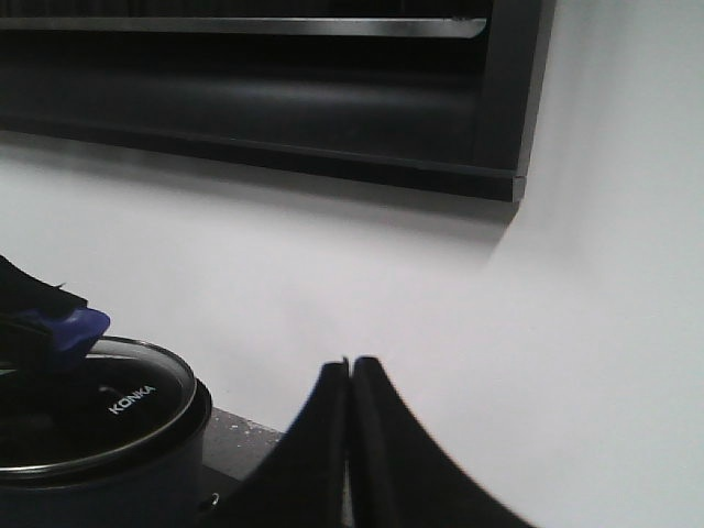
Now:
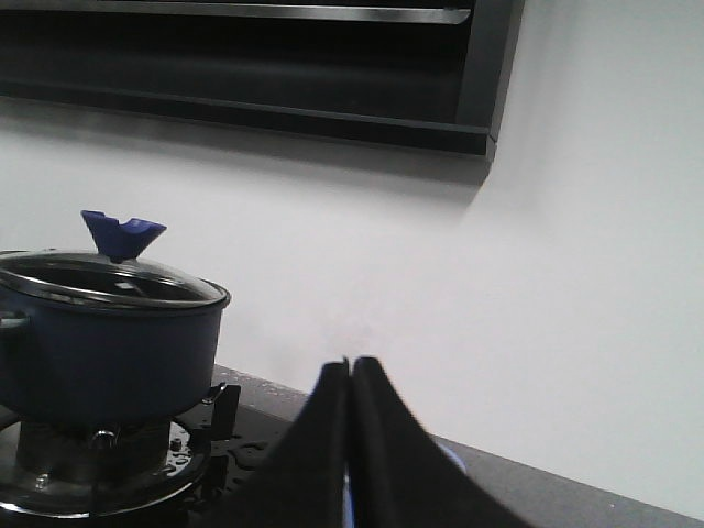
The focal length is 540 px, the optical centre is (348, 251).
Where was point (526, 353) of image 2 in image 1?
[567, 418]
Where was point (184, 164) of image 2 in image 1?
[175, 196]
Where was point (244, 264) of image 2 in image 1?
[247, 307]
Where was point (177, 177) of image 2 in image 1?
[169, 211]
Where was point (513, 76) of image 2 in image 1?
[544, 92]
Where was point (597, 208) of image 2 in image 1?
[653, 253]
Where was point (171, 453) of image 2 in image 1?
out of view
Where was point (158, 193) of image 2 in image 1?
[151, 227]
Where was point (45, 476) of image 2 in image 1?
out of view
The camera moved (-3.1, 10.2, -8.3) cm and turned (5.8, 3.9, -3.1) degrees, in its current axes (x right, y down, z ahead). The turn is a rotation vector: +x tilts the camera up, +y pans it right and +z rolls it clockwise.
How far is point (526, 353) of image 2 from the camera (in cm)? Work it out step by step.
Same point in image 1: (567, 418)
Lens distortion: small
Without the rotation = (567, 418) rotated by (-5.8, -3.9, 3.1) degrees = (522, 486)
Parallax in y = 486 - 353 = 133 px
Pixels from centre = 486 - 251 = 235 px
Depth = (focal length * move down - pixels from centre * move ahead) / parallax = (540 * 10.2 - 235 * (-8.3)) / 133 = (5508 - (-1950.5)) / 133 = 7458.5 / 133 = 56.1 cm
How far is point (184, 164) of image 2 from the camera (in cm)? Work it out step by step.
Same point in image 1: (175, 196)
Lens distortion: small
Without the rotation = (175, 196) rotated by (-5.8, -3.9, 3.1) degrees = (137, 240)
Parallax in y = 240 - 164 = 76 px
Pixels from centre = 240 - 251 = -11 px
Depth = (focal length * move down - pixels from centre * move ahead) / parallax = (540 * 10.2 - (-11) * (-8.3)) / 76 = (5508 - 91.3) / 76 = 5416.7 / 76 = 71.3 cm
